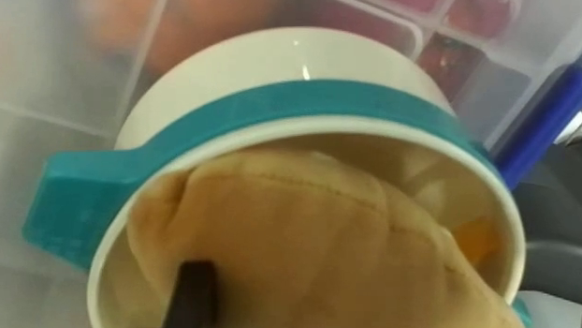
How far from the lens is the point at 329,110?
160 millimetres

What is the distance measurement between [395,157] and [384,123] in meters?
0.021

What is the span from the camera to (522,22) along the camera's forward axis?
0.225 metres

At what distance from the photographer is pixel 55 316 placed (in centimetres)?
28.2

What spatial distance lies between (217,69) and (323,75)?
0.030 m

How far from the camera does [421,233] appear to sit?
6.32 inches

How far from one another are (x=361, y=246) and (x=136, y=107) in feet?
0.290

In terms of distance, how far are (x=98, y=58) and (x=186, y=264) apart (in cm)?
9.2

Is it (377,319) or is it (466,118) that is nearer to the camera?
(377,319)

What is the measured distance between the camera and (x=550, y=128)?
9.88 inches

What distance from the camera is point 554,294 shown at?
1.257 ft

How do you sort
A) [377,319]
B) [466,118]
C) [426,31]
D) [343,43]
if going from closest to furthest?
[377,319] < [343,43] < [426,31] < [466,118]

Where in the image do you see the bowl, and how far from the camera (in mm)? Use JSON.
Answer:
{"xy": [291, 68], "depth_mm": 182}

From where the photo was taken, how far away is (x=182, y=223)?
0.158 metres

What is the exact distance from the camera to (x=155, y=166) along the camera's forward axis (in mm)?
164

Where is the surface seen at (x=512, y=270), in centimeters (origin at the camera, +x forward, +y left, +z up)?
(18.7, -6.0, -2.9)

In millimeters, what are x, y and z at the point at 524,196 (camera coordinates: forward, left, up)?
(385, -130, -18)

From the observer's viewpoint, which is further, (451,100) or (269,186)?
(451,100)
